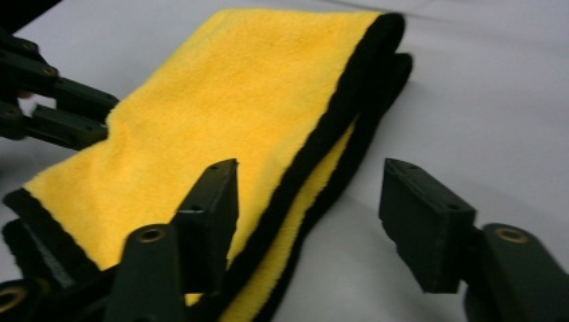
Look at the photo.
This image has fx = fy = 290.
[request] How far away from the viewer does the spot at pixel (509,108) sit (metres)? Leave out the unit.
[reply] 0.137
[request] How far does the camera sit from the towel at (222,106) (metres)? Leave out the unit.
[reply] 0.164
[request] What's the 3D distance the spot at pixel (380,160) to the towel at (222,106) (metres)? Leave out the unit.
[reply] 0.090
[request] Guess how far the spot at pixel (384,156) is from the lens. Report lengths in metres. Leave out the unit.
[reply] 0.143
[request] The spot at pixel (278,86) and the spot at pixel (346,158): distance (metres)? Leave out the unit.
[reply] 0.056
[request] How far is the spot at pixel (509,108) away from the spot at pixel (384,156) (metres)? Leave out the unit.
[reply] 0.062
